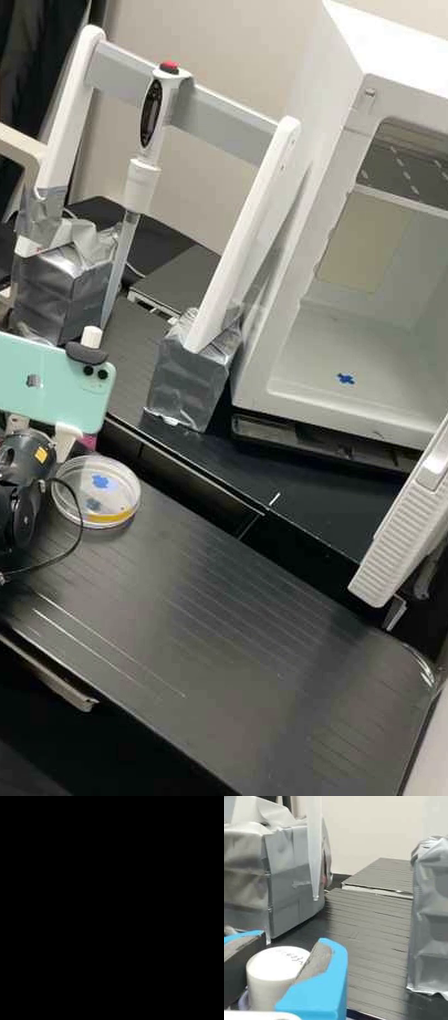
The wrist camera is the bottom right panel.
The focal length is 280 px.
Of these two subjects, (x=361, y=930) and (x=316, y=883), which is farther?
(x=361, y=930)

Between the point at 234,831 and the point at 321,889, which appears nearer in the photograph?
the point at 234,831

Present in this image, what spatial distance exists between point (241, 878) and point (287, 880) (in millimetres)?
44

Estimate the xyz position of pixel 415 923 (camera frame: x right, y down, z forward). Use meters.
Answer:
(0.061, 0.012, 0.211)

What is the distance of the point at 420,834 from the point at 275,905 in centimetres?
83.9

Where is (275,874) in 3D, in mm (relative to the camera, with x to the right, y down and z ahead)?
(-60, -33, 298)

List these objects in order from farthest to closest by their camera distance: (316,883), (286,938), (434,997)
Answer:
(286,938), (316,883), (434,997)

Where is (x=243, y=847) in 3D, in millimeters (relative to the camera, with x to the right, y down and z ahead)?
(-87, -58, 293)

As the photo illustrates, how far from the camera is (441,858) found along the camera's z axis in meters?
0.187

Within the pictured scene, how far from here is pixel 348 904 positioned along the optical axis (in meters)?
0.426

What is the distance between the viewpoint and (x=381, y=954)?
0.956ft

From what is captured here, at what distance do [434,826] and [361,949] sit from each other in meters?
0.293

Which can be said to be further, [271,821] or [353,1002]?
[271,821]

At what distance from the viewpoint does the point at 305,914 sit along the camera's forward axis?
360 mm

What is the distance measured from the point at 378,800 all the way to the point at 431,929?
937 millimetres

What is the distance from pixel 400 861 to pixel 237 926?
470 mm

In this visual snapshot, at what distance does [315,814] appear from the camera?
245mm

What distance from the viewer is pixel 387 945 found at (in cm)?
30.7

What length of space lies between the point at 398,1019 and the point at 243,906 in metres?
0.204

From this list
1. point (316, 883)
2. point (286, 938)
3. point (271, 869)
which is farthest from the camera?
point (286, 938)

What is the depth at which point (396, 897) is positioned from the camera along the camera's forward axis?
0.456 meters

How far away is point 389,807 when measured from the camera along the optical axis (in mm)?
1037

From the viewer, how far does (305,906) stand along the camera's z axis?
14.02 inches
